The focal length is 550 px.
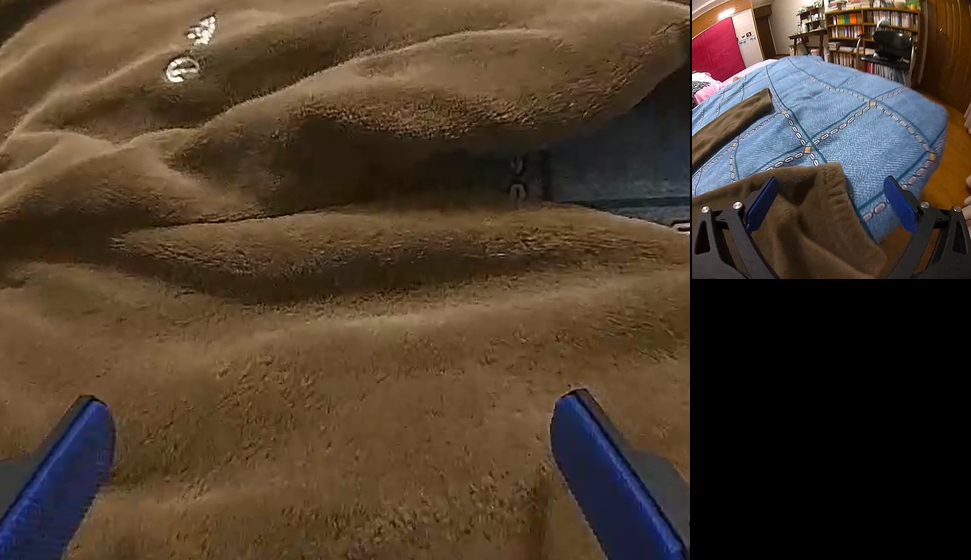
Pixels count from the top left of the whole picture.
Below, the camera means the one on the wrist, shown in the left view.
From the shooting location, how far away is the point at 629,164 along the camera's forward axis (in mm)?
179

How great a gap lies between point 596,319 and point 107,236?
0.166 meters

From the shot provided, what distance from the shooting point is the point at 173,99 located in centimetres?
21.3

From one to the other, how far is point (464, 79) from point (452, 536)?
129 mm

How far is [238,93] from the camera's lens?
0.206 metres

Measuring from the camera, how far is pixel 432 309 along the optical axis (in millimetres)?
159

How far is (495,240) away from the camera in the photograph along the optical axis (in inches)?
6.38

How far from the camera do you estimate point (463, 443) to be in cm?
13.4

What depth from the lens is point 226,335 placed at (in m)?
0.167

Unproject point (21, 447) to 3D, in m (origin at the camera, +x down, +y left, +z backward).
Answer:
(0.056, 0.104, -0.151)

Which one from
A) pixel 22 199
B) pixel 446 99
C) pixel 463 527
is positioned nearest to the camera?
pixel 463 527

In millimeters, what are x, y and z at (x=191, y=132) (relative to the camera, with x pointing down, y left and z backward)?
(-55, 57, -196)

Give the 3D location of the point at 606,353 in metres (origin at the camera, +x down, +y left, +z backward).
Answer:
(0.021, -0.071, -0.138)

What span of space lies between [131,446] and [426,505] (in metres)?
0.085

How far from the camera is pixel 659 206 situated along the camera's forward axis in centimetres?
17.1

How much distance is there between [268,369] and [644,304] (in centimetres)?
10.9

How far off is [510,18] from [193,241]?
0.445 ft

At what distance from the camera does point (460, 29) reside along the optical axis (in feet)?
0.593

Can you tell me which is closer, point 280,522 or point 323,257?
point 280,522

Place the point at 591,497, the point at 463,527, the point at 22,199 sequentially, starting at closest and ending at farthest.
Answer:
the point at 591,497 → the point at 463,527 → the point at 22,199

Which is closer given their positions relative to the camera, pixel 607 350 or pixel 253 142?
pixel 607 350

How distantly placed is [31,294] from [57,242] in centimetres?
2.3

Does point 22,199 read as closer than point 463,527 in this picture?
No
